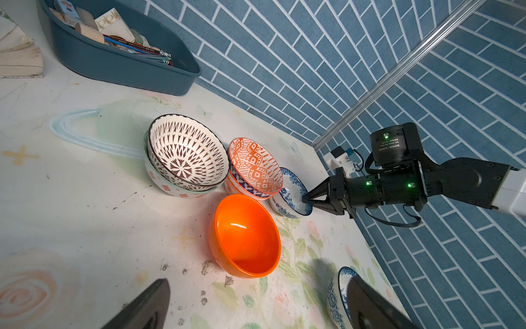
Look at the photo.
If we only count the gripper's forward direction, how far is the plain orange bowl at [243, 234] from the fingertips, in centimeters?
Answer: 16.2
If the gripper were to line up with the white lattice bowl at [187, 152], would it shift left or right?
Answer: left
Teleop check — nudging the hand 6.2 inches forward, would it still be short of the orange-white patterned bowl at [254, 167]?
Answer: Yes
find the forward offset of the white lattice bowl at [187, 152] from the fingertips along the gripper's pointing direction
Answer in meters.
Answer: 0.219
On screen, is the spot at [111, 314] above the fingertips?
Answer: No
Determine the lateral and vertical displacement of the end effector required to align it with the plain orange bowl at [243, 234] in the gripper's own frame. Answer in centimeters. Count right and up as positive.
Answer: [-2.1, -12.5]
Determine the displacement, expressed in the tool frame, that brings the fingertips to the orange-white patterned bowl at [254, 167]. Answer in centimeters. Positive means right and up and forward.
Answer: [-0.5, -6.9, 28.3]
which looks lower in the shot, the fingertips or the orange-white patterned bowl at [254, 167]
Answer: The fingertips
